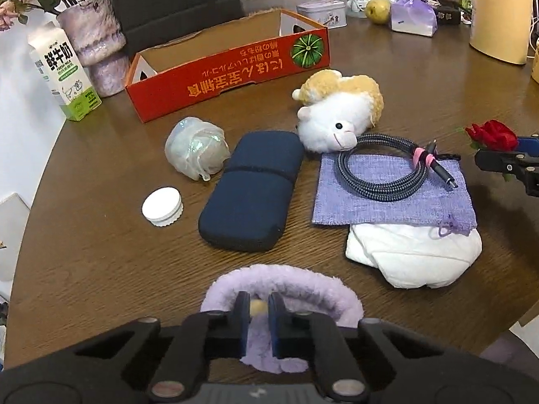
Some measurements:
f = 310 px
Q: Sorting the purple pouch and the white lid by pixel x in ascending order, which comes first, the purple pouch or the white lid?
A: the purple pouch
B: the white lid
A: B: the white lid
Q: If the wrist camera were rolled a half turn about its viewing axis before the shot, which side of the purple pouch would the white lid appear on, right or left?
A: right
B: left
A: A: right
